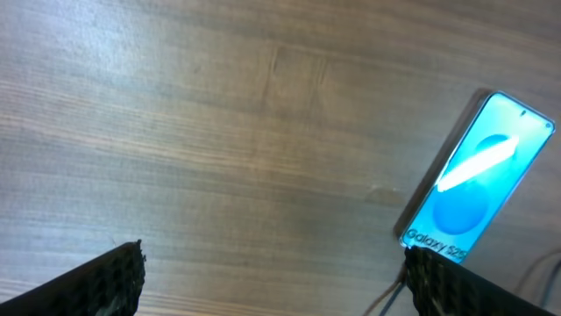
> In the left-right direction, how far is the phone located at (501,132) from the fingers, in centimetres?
Right 18.1 cm
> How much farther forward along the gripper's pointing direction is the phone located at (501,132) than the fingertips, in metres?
0.146 m
